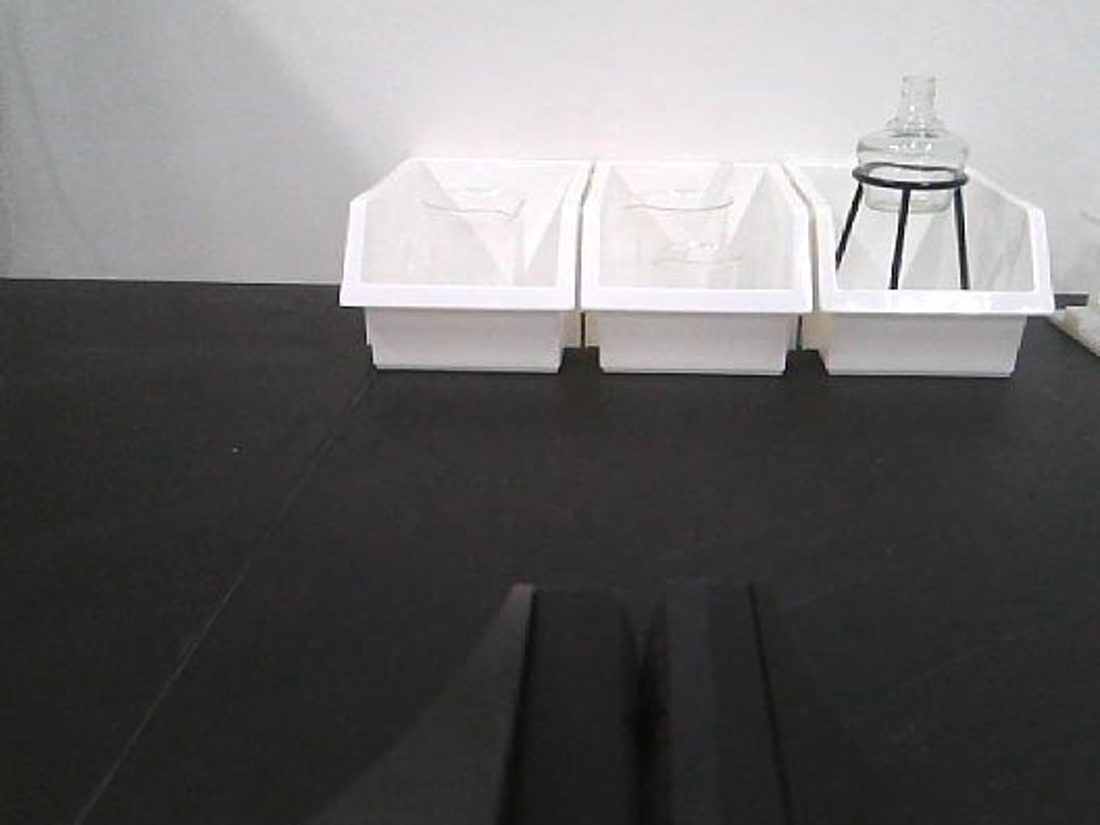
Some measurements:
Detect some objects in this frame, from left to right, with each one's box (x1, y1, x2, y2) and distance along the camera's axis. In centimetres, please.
1. white plastic bin: [340, 158, 592, 373]; 73.0 cm
2. clear glass beaker: [421, 188, 525, 285]; 71.8 cm
3. white plastic bin: [579, 162, 813, 375]; 72.7 cm
4. clear glass beaker: [627, 190, 733, 285]; 74.5 cm
5. white plastic bin: [788, 160, 1054, 377]; 69.0 cm
6. black metal tripod stand: [835, 162, 971, 290]; 69.7 cm
7. clear glass bottle: [856, 75, 969, 213]; 69.9 cm

